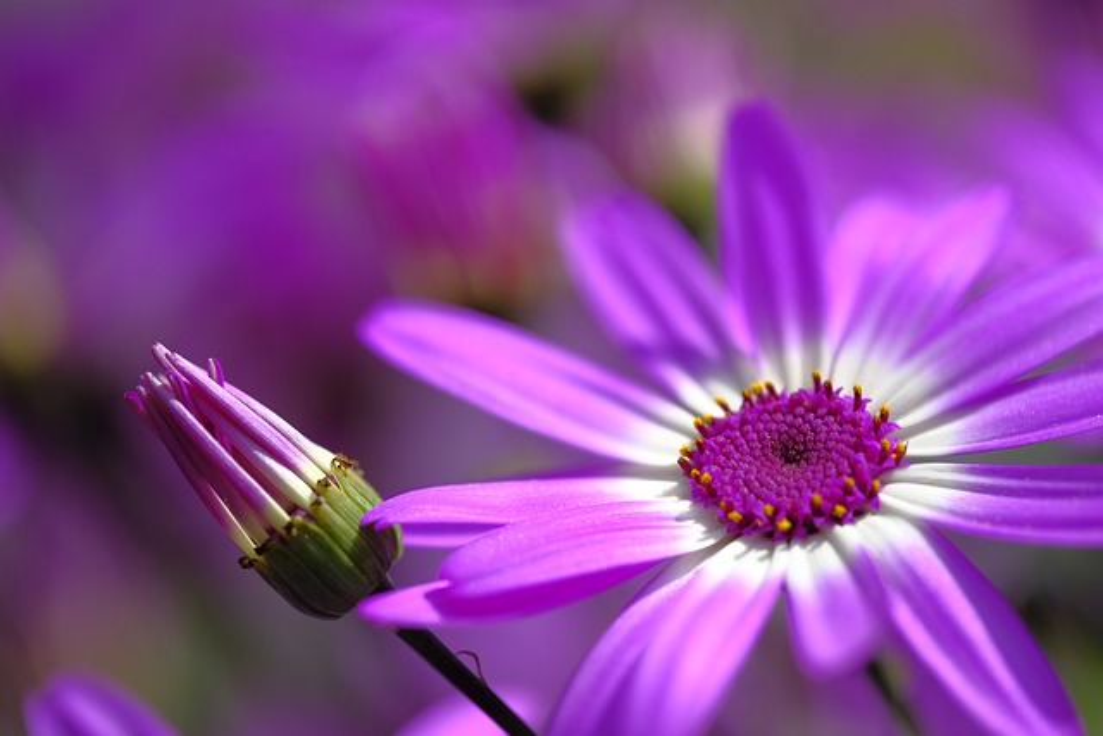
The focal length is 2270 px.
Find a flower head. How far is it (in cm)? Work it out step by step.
Location: (267, 486)
Edge pixels: (154, 349), (371, 590)
Apparent size = √((371 - 154)² + (590 - 349)²) = 324 px
Physical size ≈ 1.7 cm
Distance = focal length × physical size / apparent size = 2270 × 1.7 / 324 = 11.9 cm
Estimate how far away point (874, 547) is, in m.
0.121
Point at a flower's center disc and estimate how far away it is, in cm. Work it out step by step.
Location: (791, 459)
Edge pixels: (686, 476), (903, 443)
Apparent size = √((903 - 686)² + (476 - 443)²) = 219 px
Physical size ≈ 1.3 cm
Distance = focal length × physical size / apparent size = 2270 × 1.3 / 219 = 13.5 cm
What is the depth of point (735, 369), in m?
0.144
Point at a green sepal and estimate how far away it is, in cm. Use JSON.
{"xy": [330, 548], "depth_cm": 11.8}
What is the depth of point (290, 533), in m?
0.119
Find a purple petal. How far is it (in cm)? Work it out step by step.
Location: (526, 381)
Edge pixels: (367, 316), (681, 443)
Apparent size = √((681 - 367)² + (443 - 316)²) = 339 px
Physical size ≈ 2.0 cm
Distance = focal length × physical size / apparent size = 2270 × 2.0 / 339 = 13.4 cm
